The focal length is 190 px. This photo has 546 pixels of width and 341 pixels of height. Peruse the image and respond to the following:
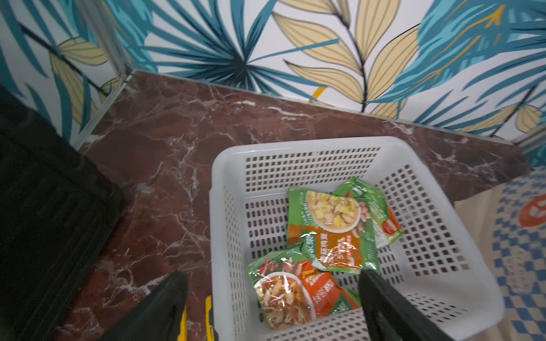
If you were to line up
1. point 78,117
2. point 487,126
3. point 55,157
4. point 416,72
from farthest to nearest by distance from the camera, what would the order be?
point 487,126, point 416,72, point 78,117, point 55,157

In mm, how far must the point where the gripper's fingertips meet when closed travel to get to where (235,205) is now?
226

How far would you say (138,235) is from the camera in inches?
11.92

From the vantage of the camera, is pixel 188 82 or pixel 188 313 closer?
pixel 188 313

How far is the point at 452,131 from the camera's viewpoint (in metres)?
0.60

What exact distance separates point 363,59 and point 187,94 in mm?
432

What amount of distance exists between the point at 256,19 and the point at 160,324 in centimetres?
48.3

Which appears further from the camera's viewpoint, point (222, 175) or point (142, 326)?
point (222, 175)

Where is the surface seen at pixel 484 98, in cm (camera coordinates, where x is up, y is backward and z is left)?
(18.0, -51.1, -56.7)

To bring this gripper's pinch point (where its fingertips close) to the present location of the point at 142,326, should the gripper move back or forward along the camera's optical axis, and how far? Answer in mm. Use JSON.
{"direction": "back", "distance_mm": 32}

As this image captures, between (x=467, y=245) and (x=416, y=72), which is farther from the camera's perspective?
(x=416, y=72)

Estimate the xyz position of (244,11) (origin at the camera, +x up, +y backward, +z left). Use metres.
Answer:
(0.306, -0.393, 0.057)

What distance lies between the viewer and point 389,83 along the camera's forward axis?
49.7cm

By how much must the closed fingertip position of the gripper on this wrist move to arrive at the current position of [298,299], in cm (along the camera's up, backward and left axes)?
(-12.5, -18.1, -3.7)

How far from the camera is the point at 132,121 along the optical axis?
0.41 metres

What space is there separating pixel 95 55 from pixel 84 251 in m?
0.43

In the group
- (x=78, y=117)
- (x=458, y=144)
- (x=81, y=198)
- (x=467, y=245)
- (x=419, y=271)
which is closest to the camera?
(x=81, y=198)

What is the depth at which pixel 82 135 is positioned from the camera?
390 mm

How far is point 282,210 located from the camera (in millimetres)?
355

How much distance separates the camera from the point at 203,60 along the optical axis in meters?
0.48

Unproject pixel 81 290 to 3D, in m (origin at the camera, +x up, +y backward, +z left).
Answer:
(-0.154, -0.259, 0.260)

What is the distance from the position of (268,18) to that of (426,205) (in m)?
0.45

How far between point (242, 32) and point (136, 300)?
497mm

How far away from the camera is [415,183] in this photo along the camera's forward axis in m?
0.33

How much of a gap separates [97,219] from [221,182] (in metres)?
0.17

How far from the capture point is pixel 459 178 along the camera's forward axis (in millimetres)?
474

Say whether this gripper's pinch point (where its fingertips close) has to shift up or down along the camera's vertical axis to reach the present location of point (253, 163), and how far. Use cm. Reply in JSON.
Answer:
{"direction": "up", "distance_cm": 5.9}
